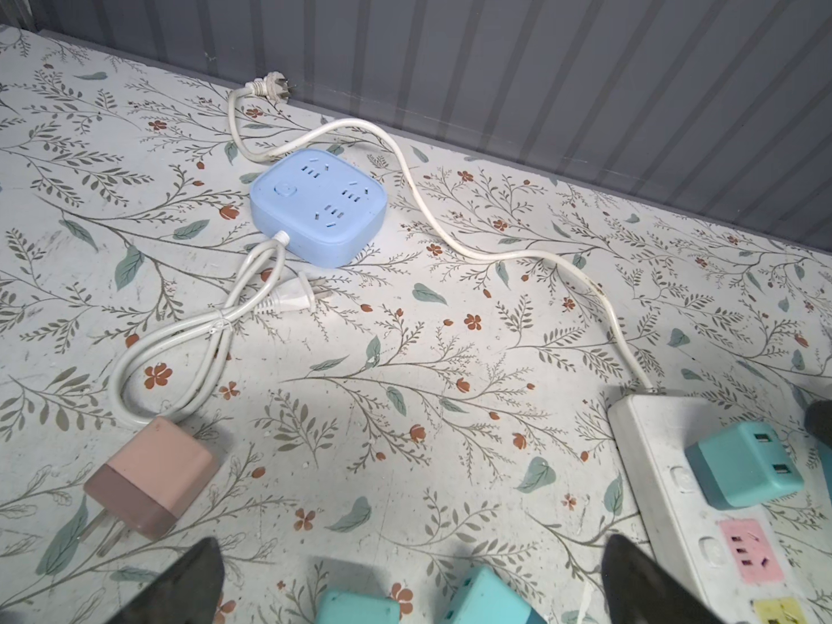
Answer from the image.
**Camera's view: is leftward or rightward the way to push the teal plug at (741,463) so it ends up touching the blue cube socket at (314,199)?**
Leftward.

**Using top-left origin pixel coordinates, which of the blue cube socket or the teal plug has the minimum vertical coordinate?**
The blue cube socket.

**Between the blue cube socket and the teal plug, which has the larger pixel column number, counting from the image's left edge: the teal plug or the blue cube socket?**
The teal plug.

